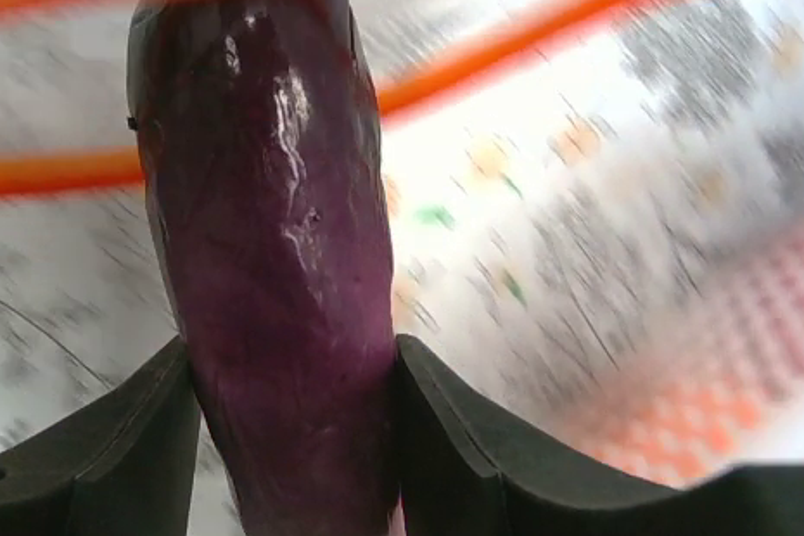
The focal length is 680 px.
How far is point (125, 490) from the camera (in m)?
0.084
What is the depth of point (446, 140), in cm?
22.2
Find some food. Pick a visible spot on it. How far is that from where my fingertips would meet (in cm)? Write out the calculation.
Where the fingertips would meet: pixel (298, 351), depth ≈ 14.9 cm
Food: pixel (253, 99), depth ≈ 9.6 cm
Ahead = object depth - fingertip depth = 9.6 - 14.9 = -5.3 cm
Right of the fingertips ≈ -0.6 cm
Down from the fingertips ≈ -4.2 cm
Straight-line distance = sqrt(ahead^2 + right^2 + down^2) = sqrt((-5.3)^2 + (-0.6)^2 + (-4.2)^2) = 6.8 cm
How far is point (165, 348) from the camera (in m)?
0.134
